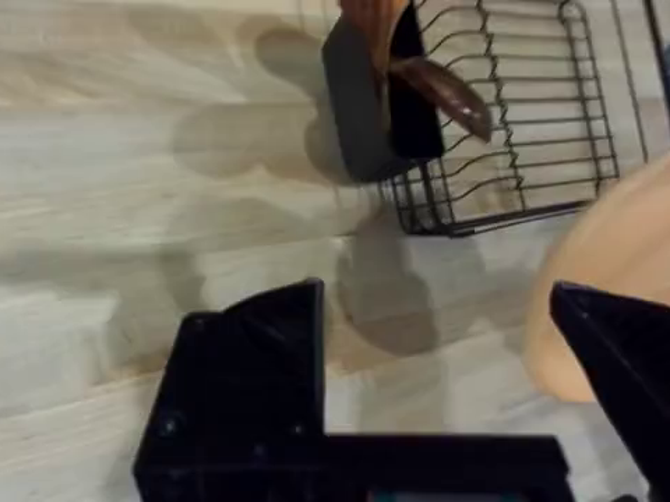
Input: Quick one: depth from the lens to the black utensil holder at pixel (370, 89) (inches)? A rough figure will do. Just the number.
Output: 16
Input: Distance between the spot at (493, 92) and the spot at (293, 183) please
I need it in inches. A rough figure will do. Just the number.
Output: 12
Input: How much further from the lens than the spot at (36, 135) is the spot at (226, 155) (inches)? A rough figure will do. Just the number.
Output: 3
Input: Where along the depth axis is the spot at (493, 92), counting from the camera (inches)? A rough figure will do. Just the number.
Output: 25
